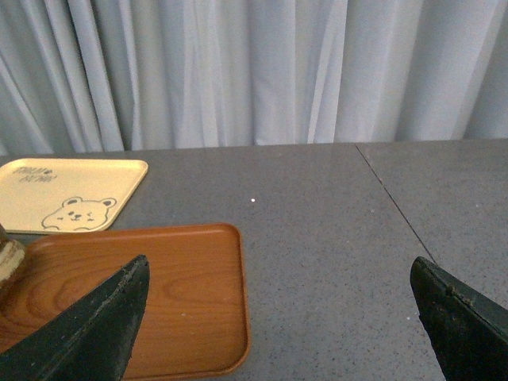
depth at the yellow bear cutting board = 22 inches
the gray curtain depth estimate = 24 inches
